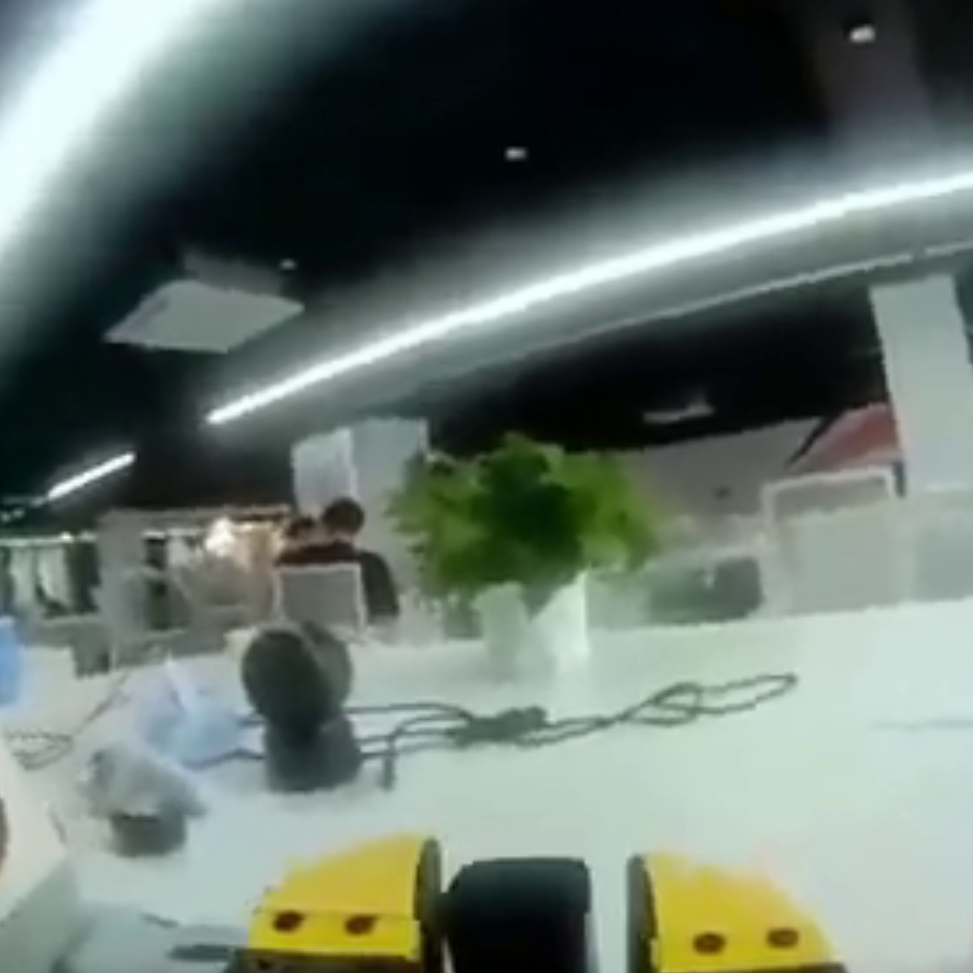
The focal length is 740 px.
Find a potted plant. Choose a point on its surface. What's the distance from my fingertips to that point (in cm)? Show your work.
Where the fingertips would meet: pixel (622, 797), depth ≈ 12.8 cm
Potted plant: pixel (509, 526), depth ≈ 87.4 cm
Forward = object depth - fingertip depth = 87.4 - 12.8 = 74.6 cm
Right of the fingertips ≈ -7.3 cm
Down from the fingertips ≈ -1.8 cm
Straight-line distance = √(forward² + right² + down²) = √(74.6² + (-7.3)² + (-1.8)²) = 75.0 cm
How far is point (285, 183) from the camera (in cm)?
284.8
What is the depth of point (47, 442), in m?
4.653
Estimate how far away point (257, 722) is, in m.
0.719
